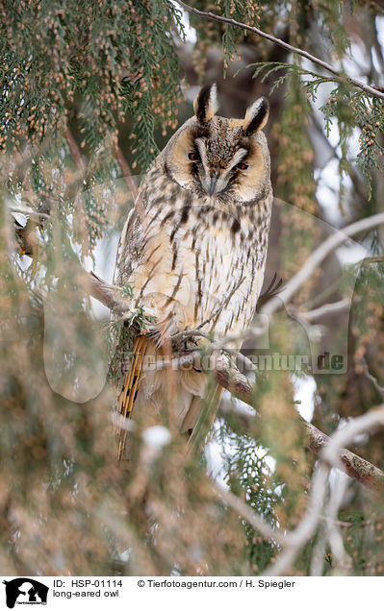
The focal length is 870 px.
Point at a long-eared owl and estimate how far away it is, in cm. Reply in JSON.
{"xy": [193, 251], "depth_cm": 77.4}
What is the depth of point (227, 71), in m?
0.82
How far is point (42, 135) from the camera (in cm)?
69.8
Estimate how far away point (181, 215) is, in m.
0.78
